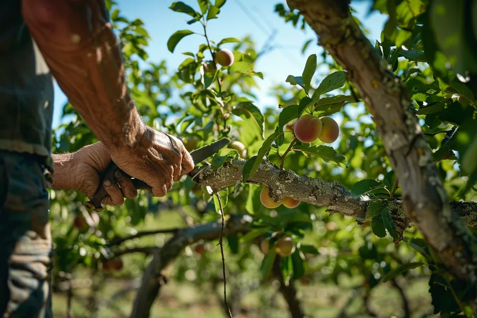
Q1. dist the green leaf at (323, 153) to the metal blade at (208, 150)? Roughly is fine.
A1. 172 mm

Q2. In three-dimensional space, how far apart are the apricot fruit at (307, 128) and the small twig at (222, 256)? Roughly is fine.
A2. 210 mm

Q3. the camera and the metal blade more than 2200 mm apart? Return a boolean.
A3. False

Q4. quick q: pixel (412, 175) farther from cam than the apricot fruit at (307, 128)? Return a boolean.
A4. False

